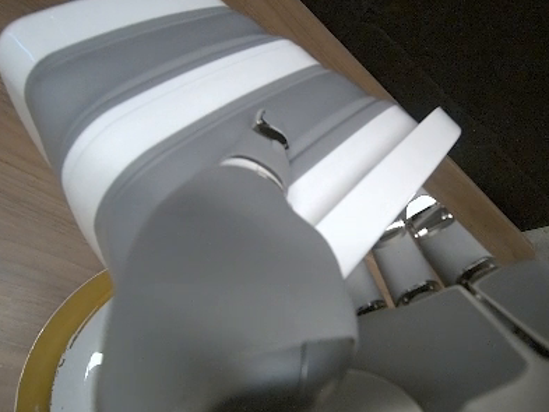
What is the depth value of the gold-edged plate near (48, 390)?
331 mm
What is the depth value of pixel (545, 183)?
696 mm
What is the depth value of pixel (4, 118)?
370 mm
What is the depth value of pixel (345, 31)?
591 mm
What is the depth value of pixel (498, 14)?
463 mm
